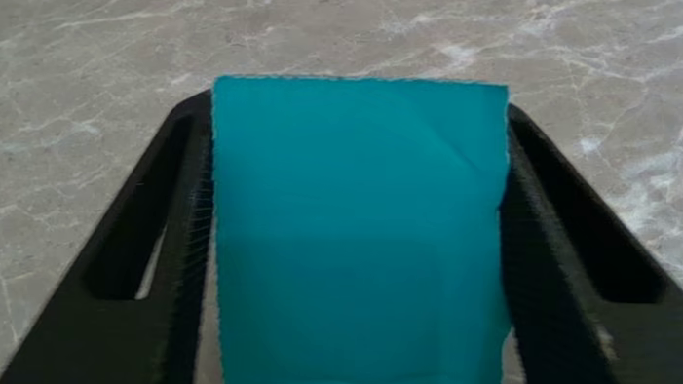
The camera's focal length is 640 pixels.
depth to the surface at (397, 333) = 10.8 cm
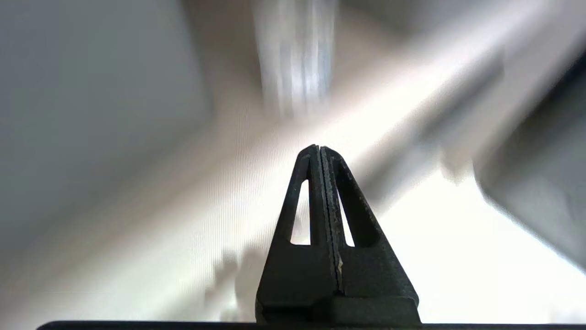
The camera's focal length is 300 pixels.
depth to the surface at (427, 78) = 34.8 cm
